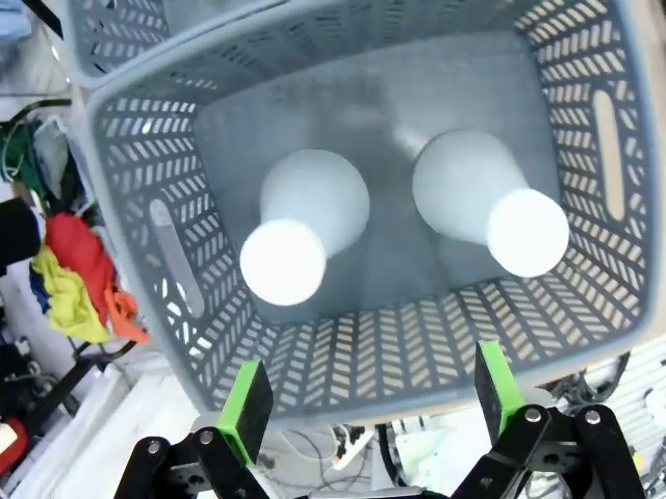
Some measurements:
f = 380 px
Find a grey basket. Give the pixel, then the depth in metres. Write 'n/a' for anything that's not in the picture. (x=147, y=156), 0.221m
I want to know how far the point at (x=334, y=398) is from the camera. Give it in metres. 0.228
Estimate how far from the lens the point at (x=92, y=426) is. Give it in metres. 1.200
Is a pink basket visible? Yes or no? No
